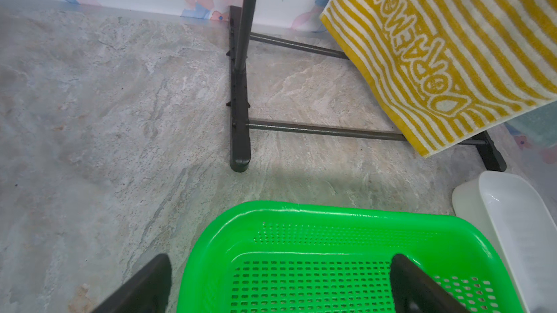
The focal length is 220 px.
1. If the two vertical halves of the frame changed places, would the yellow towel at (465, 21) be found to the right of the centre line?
no
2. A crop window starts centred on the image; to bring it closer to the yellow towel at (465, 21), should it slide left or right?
right
